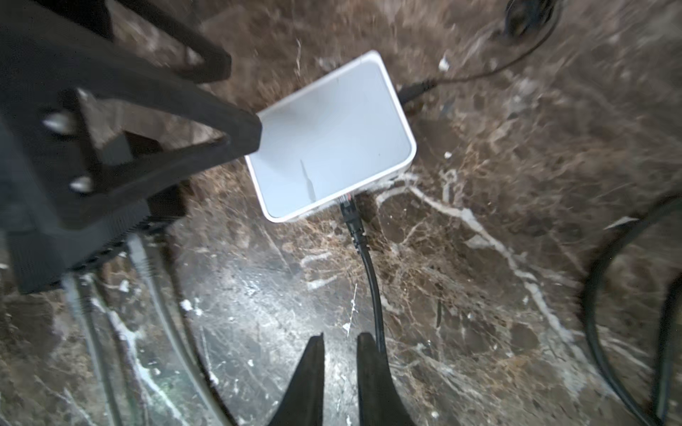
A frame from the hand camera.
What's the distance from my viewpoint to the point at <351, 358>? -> Approx. 16 cm
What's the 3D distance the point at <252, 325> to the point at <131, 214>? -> Approx. 12 cm
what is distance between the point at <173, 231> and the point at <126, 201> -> Approx. 12 cm
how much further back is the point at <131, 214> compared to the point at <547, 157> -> Approx. 3 cm
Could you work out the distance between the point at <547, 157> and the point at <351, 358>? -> Approx. 17 cm
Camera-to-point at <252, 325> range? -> Approx. 18 cm
